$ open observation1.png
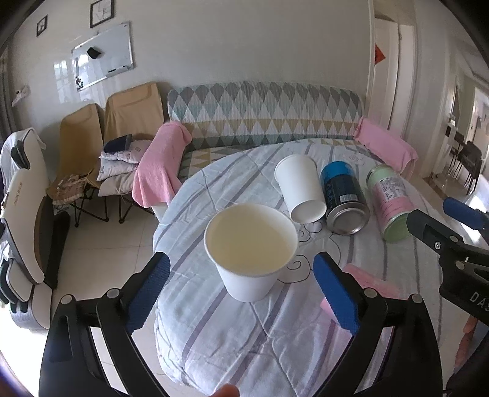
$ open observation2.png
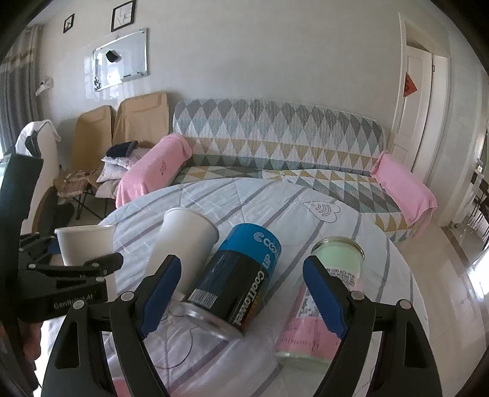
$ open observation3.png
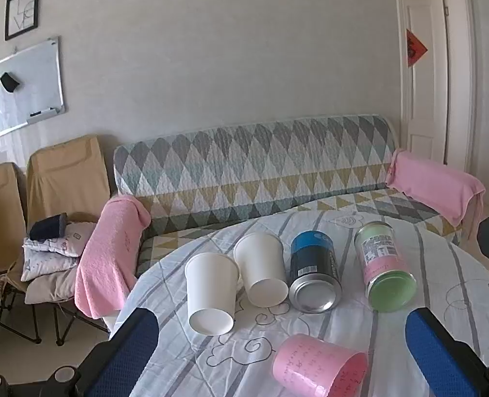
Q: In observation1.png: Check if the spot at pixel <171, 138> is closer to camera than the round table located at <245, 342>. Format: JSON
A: {"estimate": false}
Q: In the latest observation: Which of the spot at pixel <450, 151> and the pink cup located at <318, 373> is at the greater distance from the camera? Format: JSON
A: {"estimate": "spot at pixel <450, 151>"}
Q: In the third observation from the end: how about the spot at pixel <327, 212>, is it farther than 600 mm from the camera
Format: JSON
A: {"estimate": false}
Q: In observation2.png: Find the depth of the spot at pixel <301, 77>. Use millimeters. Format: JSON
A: {"estimate_mm": 1024}
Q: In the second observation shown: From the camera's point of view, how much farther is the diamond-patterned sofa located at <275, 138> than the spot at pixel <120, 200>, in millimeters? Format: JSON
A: {"estimate_mm": 395}
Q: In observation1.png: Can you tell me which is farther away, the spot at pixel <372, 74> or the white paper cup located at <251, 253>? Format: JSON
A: {"estimate": "spot at pixel <372, 74>"}
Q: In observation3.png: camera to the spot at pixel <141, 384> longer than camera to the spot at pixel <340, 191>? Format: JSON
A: {"estimate": false}
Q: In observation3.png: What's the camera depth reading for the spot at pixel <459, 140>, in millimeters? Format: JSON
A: {"estimate_mm": 2149}
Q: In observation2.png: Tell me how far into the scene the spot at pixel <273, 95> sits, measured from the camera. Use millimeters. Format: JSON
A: {"estimate_mm": 1123}
